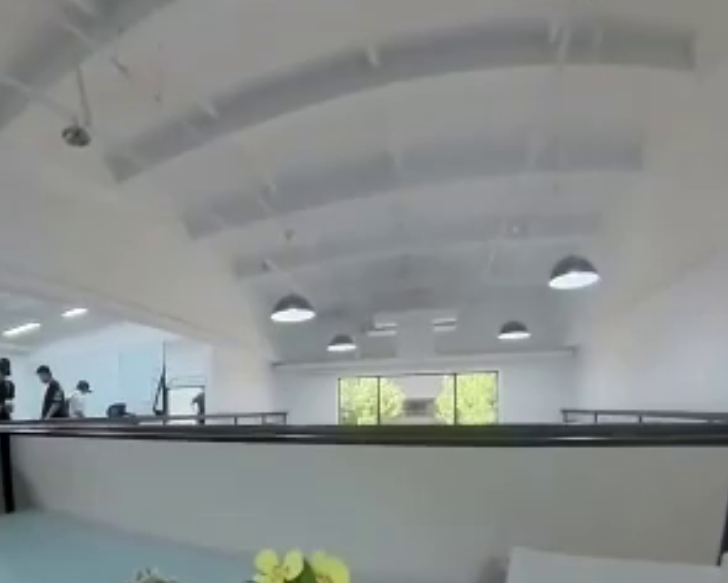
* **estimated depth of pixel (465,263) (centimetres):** 547
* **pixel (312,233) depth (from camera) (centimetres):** 483
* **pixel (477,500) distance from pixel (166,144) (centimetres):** 373
